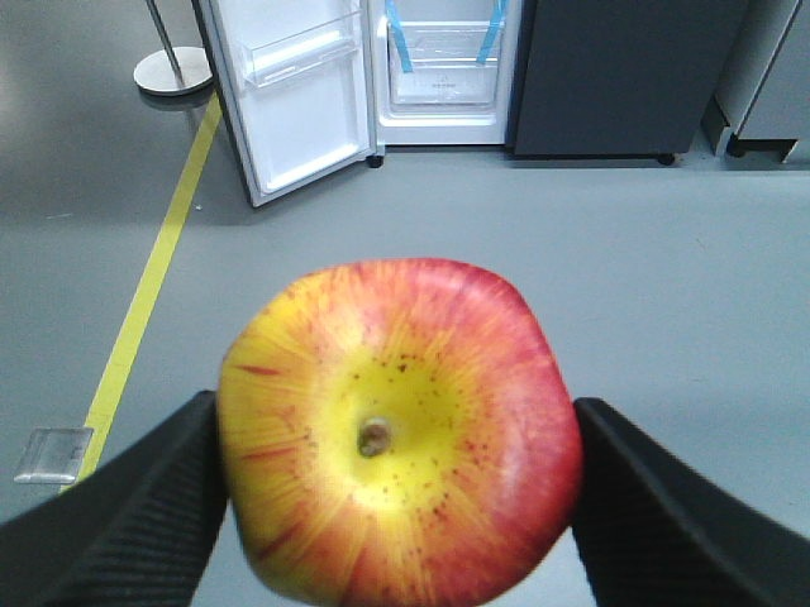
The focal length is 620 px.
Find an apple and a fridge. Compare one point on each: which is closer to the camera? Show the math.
Apple: pixel (400, 430), depth ≈ 10.4 cm
Fridge: pixel (327, 82), depth ≈ 149.0 cm
Depths: 10.4 < 149.0
Closer to the camera: apple
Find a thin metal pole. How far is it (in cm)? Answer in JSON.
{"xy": [161, 30], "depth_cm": 198.0}
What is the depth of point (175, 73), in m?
2.060
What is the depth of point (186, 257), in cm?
155.9
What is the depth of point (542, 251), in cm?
153.9
